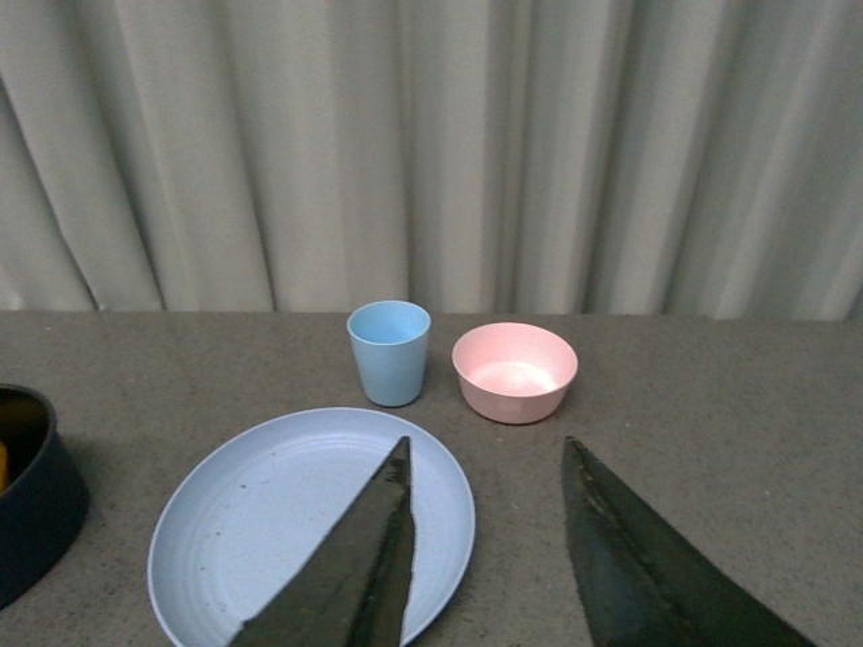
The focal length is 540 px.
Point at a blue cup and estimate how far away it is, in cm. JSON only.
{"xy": [387, 330], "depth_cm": 53.9}
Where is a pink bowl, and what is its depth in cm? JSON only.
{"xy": [517, 370], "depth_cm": 56.8}
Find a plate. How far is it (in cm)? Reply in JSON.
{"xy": [247, 518], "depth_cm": 40.9}
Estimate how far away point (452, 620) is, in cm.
34.6
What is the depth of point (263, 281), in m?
0.664
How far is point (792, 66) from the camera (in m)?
0.526
